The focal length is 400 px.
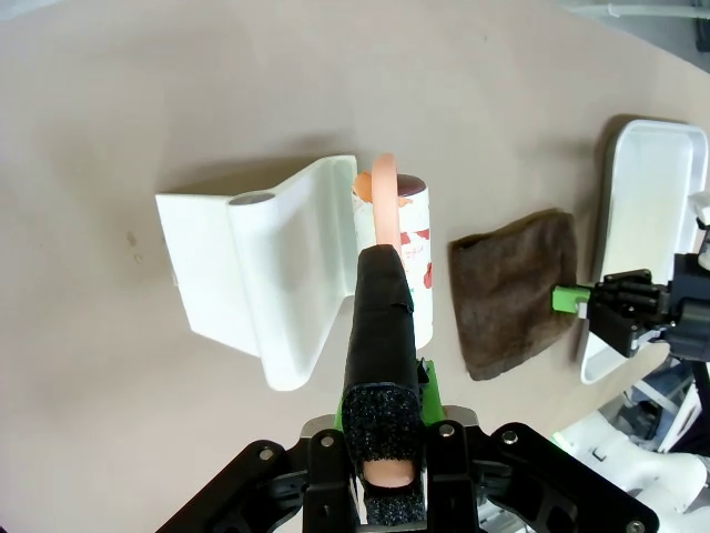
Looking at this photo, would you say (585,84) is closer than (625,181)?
Yes

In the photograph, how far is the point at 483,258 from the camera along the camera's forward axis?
13.74 inches

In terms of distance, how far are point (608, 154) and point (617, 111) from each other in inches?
2.22

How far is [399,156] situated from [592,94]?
0.798 feet

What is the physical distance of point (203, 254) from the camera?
22.5 centimetres

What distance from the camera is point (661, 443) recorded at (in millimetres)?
1616

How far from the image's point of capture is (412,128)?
11.21 inches

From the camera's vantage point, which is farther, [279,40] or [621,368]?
[621,368]

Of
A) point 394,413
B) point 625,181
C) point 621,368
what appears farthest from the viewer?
point 621,368

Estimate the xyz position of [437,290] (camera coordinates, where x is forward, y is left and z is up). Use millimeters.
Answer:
(357, -67, -3)

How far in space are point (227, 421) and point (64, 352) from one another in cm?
15.1

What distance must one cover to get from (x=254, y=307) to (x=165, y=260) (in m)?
0.10

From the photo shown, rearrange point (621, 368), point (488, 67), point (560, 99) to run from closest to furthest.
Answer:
point (488, 67) < point (560, 99) < point (621, 368)

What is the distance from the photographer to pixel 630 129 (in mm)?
359

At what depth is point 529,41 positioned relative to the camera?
11.40 inches

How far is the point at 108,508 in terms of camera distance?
31.1cm

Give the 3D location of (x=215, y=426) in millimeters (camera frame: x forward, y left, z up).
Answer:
(322, 129, -122)

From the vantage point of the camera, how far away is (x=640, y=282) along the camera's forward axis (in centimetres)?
31.1

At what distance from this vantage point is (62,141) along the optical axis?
0.19 m

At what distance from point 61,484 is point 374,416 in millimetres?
377

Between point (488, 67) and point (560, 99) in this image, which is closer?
point (488, 67)

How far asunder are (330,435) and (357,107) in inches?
8.97

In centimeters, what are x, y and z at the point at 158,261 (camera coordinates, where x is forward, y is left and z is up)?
(25.1, 14.1, 1.8)
